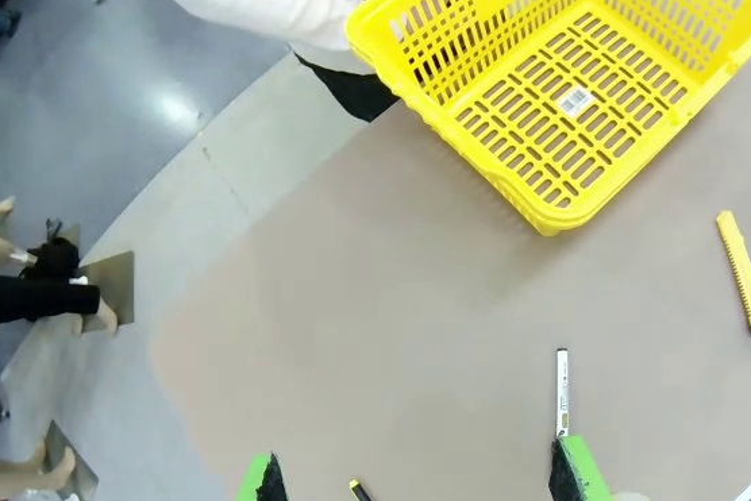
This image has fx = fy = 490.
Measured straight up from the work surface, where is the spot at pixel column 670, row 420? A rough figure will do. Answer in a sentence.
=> Measured up from the work surface, the spot at pixel column 670, row 420 is at 0 centimeters.
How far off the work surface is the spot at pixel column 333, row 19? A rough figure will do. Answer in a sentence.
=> Relative to the work surface, the height of the spot at pixel column 333, row 19 is 9 centimeters.
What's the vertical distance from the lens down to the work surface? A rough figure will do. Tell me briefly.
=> The camera is 50 centimeters above the work surface.
